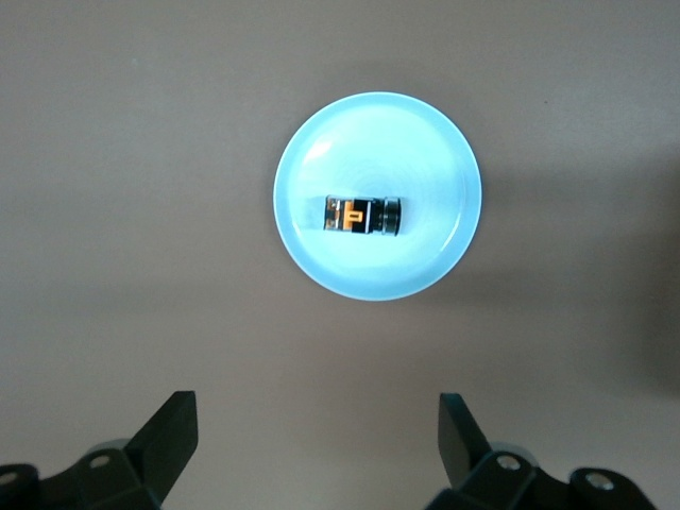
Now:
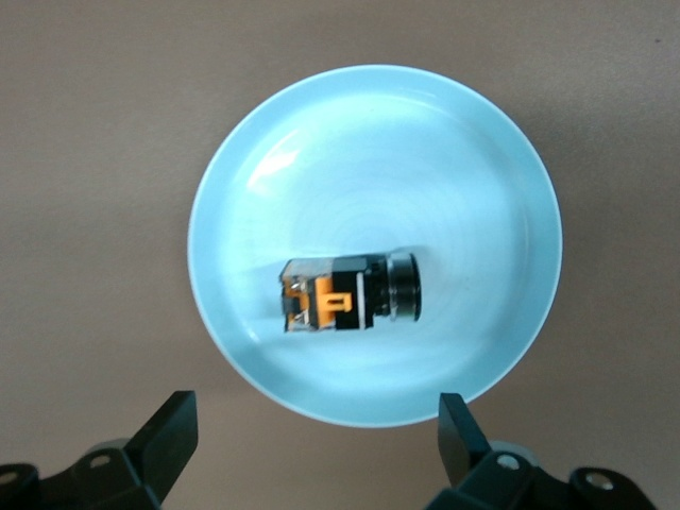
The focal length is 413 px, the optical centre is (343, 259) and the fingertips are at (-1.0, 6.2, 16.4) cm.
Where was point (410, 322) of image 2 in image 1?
[392, 236]
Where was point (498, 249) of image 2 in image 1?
[449, 202]
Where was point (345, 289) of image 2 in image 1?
[360, 209]
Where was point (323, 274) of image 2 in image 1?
[349, 200]
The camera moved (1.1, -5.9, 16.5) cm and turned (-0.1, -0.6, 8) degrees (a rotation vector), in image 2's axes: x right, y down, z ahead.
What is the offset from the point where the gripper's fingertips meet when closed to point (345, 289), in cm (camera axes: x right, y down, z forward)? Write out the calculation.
Same point in image 1: (360, 209)
Lens distortion: small
Corrected for the turn = (360, 209) rotated by (0.1, 0.6, -8) degrees = (357, 206)
Disparity in y = 206 - 289 = -83 px
Pixels from centre = 206 - 259 = -53 px
Depth = (focal length * move down - pixels from centre * move ahead) / disparity = (413 * (-5.9) - (-53) * 16.5) / (-83) = (-2436.7 - (-874.5)) / (-83) = -1562.2 / (-83) = 18.8 cm
Right of the camera = (x - centre x) * depth / focal length = (345 - 343) * 18.8 / 413 = 0.1 cm
Down from the camera = (y - centre y) * depth / focal length = (289 - 259) * 18.8 / 413 = 1.4 cm
Offset = (right, down, depth) - fingertips = (0.1, 1.4, 18.8) - (-1.0, 6.2, 16.4) = (1.1, -4.8, 2.4) cm
Between the fingers? no
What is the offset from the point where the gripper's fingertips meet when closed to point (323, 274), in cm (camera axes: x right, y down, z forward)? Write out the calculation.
Same point in image 1: (349, 200)
Lens distortion: small
Corrected for the turn = (349, 200) rotated by (0.1, 0.6, -8) degrees = (345, 199)
Disparity in y = 199 - 274 = -75 px
Pixels from centre = 199 - 259 = -60 px
Depth = (focal length * move down - pixels from centre * move ahead) / disparity = (413 * (-5.9) - (-60) * 16.5) / (-75) = (-2436.7 - (-990)) / (-75) = -1446.7 / (-75) = 19.3 cm
Right of the camera = (x - centre x) * depth / focal length = (323 - 343) * 19.3 / 413 = -0.9 cm
Down from the camera = (y - centre y) * depth / focal length = (274 - 259) * 19.3 / 413 = 0.7 cm
Offset = (right, down, depth) - fingertips = (-0.9, 0.7, 19.3) - (-1.0, 6.2, 16.4) = (0.1, -5.5, 2.9) cm
Between the fingers? no
